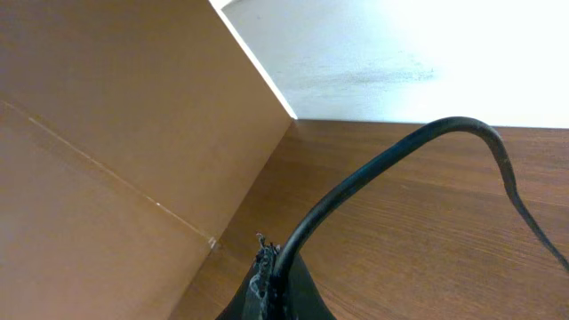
The distance between the lens and the surface at [353, 91] is 66 cm.
The surface at [512, 133] has a depth from the camera of 51 cm.
Relative to the camera, the surface at [401, 76] sits at a depth of 56 cm.
Straight-line distance, the surface at [62, 174] to the surface at [131, 74]: 21 cm.
The estimated depth of the surface at [131, 74] from the camera is 53 cm.
Of the two, the surface at [111, 151] and the surface at [508, 67], the farther is the surface at [111, 151].
Along the camera's viewing axis, the surface at [62, 174] is 47 cm out.
